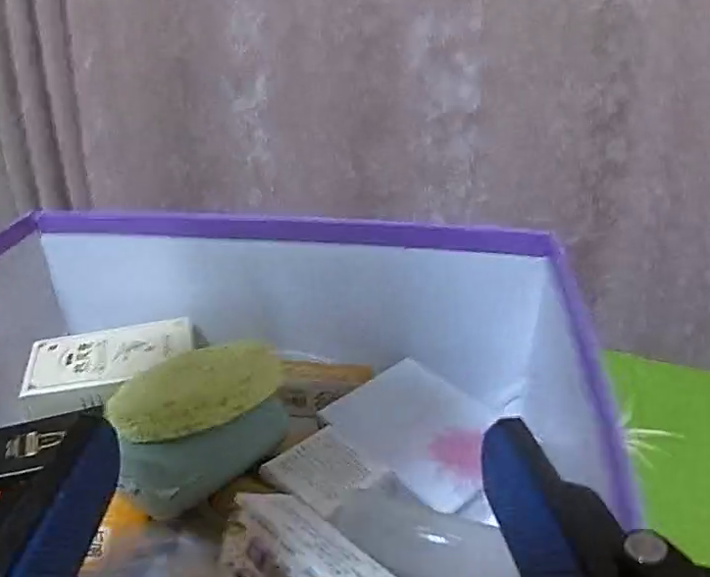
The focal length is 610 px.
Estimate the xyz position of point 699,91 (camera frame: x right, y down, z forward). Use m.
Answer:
(0.310, -0.171, 0.452)

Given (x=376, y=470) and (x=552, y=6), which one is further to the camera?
(x=552, y=6)

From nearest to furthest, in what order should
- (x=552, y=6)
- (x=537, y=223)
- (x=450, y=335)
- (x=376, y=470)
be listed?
(x=376, y=470) < (x=450, y=335) < (x=552, y=6) < (x=537, y=223)

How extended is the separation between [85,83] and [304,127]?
0.290 metres

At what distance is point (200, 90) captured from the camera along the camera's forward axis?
0.656 metres

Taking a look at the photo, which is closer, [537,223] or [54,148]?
[537,223]

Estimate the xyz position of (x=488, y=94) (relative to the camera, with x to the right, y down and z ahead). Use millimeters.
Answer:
(124, -175, 520)

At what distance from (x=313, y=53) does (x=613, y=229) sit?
13.60 inches

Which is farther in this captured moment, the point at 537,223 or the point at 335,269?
the point at 537,223

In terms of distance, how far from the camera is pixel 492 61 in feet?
1.657

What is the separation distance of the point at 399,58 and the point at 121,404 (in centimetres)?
43.2

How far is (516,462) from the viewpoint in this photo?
101mm

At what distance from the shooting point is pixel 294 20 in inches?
22.15

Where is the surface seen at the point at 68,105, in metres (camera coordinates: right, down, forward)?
(-0.366, -0.237, 0.687)

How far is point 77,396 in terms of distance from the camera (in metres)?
0.288

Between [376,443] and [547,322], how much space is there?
97 mm

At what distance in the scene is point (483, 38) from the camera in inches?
19.66

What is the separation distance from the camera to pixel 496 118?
52.7 cm

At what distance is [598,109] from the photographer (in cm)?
49.6

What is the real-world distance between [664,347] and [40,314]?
572 millimetres

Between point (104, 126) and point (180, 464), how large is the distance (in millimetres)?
578

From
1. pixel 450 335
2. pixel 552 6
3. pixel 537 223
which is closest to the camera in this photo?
pixel 450 335

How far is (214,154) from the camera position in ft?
2.265
